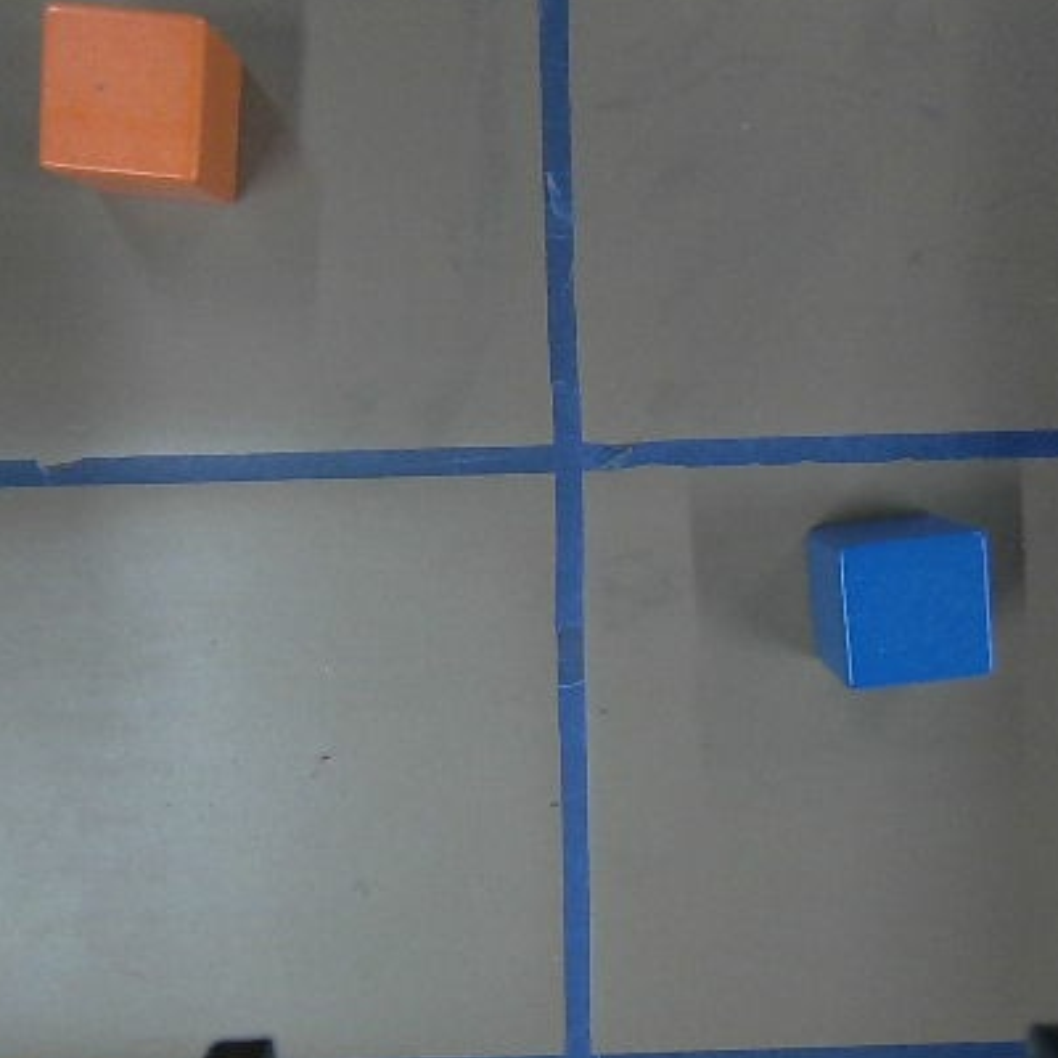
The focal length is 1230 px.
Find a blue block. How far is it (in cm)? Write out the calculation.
Pixel: (903, 614)
Opposite edges: (894, 520), (910, 681)
Size in pixels = sqrt((910 - 894)^2 + (681 - 520)^2) = 162 px
Actual size: about 5.4 cm
Depth = focal length * actual size / size in pixels = 1230 * 5.4 / 162 = 41.0 cm
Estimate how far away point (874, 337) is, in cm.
43.5
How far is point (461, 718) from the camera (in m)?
0.458
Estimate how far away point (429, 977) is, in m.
0.476
